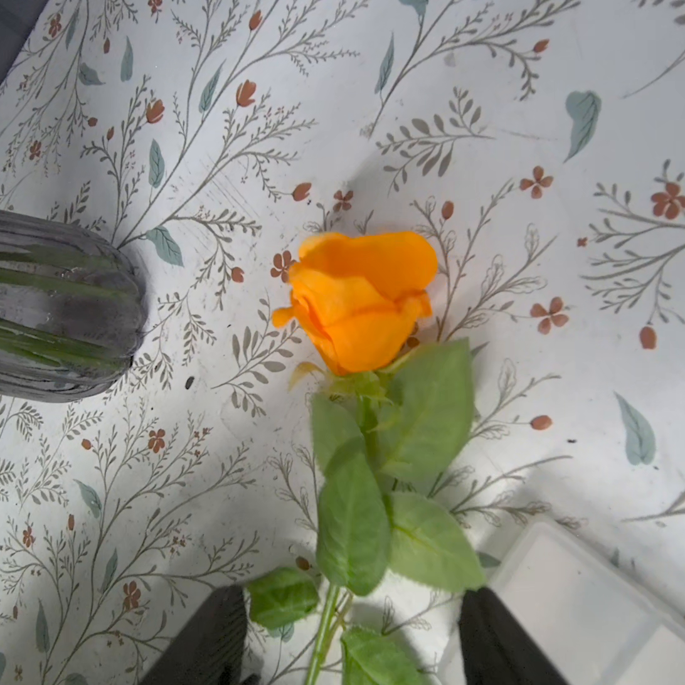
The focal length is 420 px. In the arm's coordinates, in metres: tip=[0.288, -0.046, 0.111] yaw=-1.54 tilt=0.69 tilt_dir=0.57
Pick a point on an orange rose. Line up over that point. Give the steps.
Orange rose: pixel (362, 300)
Where the gripper would land: (447, 531)
Error right in the picture ≈ -0.026 m
Error up in the picture ≈ 0.083 m
Picture right, in the arm's axes = (cos(yaw), sin(yaw)) = (cos(-1.54), sin(-1.54)) = (0.031, -1.000)
Picture up, in the arm's axes = (-sin(yaw), cos(yaw)) = (1.000, 0.031)
Move = error right * picture right + error up * picture up = -0.026 * (0.031, -1.000) + 0.083 * (1.000, 0.031) = (0.082, 0.029) m
New position = tip + move = (0.288, -0.046) + (0.082, 0.029) = (0.370, -0.017) m
Length of the move = sqrt(0.082^2 + 0.029^2) = 0.087 m
Lined up to begin with (within 0.02 m)? 0.087 >= 0.02, so no
